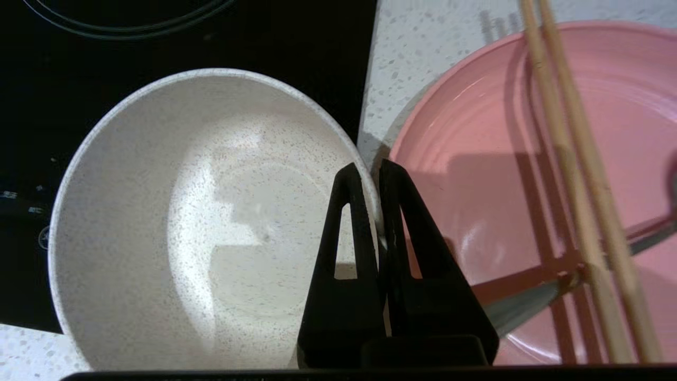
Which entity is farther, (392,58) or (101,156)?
(392,58)

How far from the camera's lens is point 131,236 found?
0.164 m

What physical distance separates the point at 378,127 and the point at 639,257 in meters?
0.136

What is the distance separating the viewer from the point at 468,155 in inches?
6.70

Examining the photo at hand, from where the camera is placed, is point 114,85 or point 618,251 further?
point 114,85

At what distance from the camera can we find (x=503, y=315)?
15.3 centimetres

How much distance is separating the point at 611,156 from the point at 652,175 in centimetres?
1.9

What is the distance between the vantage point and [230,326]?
0.543 feet

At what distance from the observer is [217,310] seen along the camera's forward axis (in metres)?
0.169

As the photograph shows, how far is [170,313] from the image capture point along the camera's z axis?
163 mm

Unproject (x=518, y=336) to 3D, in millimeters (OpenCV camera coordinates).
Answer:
(81, 63, 152)

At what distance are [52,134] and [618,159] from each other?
30.8 cm

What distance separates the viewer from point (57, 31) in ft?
0.723

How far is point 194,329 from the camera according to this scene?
0.163 metres

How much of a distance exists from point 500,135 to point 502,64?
36mm

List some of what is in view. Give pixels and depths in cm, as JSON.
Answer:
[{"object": "speckled cream-white bowl", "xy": [185, 222], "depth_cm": 17.8}, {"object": "metal spoon handle", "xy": [523, 304], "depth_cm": 15.4}, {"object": "black cooktop", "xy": [159, 37], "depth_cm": 21.2}, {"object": "pink plate", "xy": [476, 159], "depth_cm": 16.9}]

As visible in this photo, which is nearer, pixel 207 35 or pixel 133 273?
pixel 133 273

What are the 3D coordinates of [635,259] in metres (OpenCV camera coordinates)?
(0.135, 0.029, 0.154)
